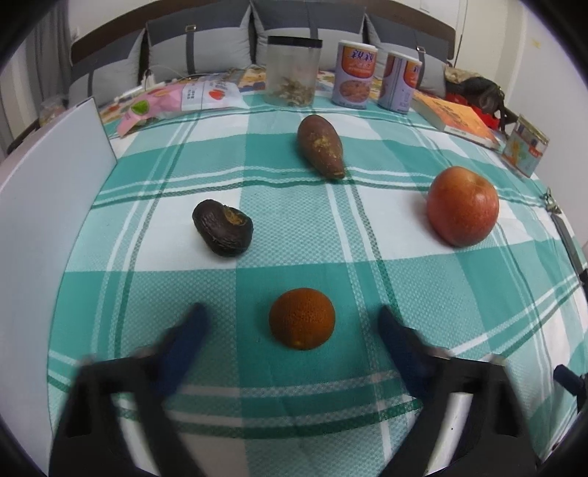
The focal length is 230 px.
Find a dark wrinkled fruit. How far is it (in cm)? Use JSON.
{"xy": [222, 227], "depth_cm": 12.3}
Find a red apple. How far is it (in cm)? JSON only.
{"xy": [462, 205], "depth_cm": 12.9}
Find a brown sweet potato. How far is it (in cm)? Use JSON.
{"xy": [320, 145], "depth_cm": 18.2}
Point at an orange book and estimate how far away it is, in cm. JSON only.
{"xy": [455, 119], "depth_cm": 32.4}
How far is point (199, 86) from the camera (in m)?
0.281
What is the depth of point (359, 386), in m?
0.098
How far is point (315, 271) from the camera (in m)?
0.139
